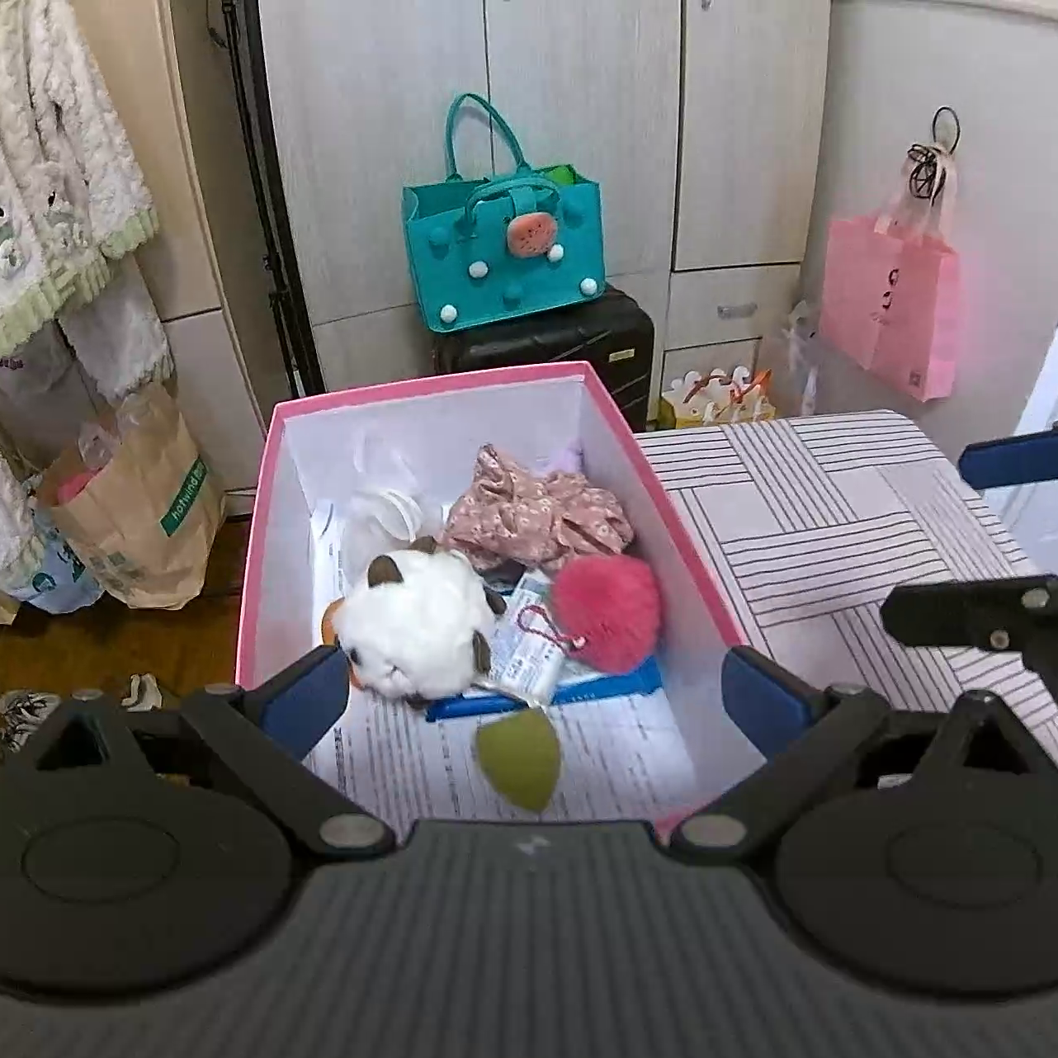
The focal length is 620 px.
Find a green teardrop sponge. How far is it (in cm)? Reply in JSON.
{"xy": [517, 760], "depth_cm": 28.1}
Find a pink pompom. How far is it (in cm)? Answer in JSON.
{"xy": [606, 611], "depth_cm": 30.2}
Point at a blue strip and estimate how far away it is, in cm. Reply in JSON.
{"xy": [549, 698], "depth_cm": 30.8}
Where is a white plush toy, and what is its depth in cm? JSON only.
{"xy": [417, 620], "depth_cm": 28.0}
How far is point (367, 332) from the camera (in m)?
1.052
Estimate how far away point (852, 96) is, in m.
0.896
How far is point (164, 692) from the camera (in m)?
1.009
